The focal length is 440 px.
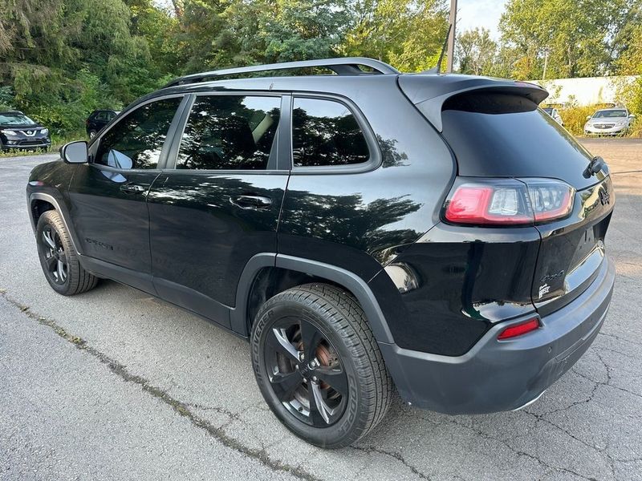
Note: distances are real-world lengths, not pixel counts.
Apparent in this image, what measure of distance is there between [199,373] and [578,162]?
97.8 inches

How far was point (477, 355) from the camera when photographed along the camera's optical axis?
1674mm

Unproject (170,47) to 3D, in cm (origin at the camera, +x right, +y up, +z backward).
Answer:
(-1067, 1369, -3116)

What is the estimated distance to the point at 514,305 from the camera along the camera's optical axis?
1.66 m

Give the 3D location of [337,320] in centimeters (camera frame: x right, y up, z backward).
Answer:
(7, -36, -198)

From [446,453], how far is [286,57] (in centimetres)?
2498

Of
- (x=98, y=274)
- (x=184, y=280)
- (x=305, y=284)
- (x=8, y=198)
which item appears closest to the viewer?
(x=305, y=284)

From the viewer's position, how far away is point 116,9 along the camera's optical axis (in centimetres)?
2495

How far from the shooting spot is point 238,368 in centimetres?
289

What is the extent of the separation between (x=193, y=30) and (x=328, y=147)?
103 feet

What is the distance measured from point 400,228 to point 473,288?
36cm

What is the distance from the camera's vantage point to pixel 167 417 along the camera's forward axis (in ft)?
7.91

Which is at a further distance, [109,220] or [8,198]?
[8,198]

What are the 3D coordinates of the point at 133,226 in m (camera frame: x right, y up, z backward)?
(-1.29, 0.10, -3.02)

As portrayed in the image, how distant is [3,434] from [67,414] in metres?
0.29

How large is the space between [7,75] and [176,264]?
79.9 ft

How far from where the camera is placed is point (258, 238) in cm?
227

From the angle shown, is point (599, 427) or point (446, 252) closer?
point (446, 252)

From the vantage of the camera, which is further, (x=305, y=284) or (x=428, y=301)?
(x=305, y=284)

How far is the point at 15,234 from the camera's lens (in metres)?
6.02

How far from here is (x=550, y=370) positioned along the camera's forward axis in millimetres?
1776

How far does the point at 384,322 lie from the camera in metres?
1.87

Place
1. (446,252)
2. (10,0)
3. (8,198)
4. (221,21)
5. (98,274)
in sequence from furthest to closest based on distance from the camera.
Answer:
(221,21)
(10,0)
(8,198)
(98,274)
(446,252)
